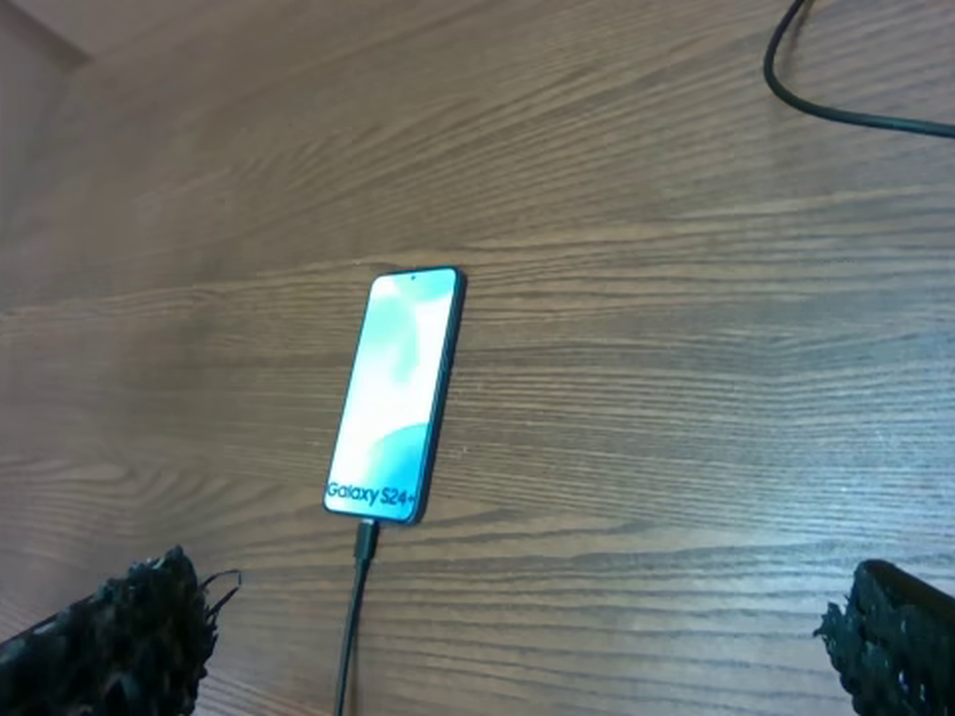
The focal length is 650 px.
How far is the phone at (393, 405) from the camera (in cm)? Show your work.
Real size ≈ 15.8 cm
Edge pixels: (370, 517), (422, 268)
Size in pixels = sqrt((422 - 370)^2 + (517 - 268)^2) = 254 px
Depth = focal length * real size / size in pixels = 650 * 15.8 / 254 = 40.4 cm
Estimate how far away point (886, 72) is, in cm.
31.8
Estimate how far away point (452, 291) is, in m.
0.399
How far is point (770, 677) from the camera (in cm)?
26.0
